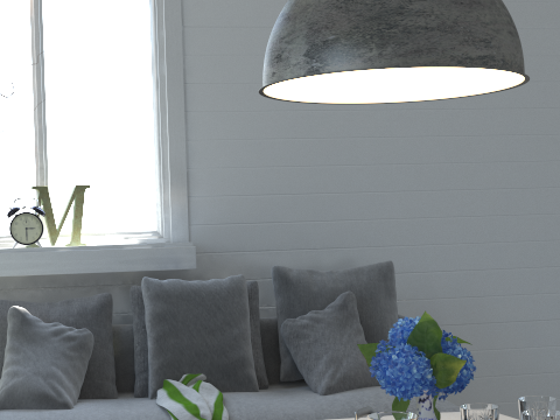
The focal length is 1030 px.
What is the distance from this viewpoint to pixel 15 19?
5.32 meters

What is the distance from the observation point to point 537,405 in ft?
8.26

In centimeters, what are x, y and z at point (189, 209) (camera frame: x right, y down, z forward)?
(-47, 0, 541)

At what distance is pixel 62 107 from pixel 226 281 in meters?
1.31

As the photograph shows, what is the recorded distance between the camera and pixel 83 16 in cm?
539

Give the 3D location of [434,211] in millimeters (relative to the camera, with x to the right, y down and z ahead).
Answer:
(847, 10, 5679)

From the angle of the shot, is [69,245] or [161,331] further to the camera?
[69,245]

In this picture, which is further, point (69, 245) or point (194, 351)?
point (69, 245)

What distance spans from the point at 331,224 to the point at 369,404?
4.59 ft

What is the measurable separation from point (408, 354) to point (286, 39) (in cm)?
72

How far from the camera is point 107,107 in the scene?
17.7ft

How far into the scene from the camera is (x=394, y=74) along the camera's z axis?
2.62 metres

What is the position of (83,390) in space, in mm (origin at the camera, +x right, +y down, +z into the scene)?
(-901, 826, 4707)

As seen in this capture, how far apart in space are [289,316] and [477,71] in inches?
105

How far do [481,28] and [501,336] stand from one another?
388 centimetres

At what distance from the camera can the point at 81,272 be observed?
5.00 metres

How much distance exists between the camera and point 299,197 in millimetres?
5526

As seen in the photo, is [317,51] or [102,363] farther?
[102,363]

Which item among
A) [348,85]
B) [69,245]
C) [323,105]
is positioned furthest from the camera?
[323,105]

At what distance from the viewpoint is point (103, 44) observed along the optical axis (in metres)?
5.41

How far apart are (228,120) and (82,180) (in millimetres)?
822

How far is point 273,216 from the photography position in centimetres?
550

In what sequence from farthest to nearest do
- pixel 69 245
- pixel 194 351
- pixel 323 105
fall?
pixel 323 105
pixel 69 245
pixel 194 351
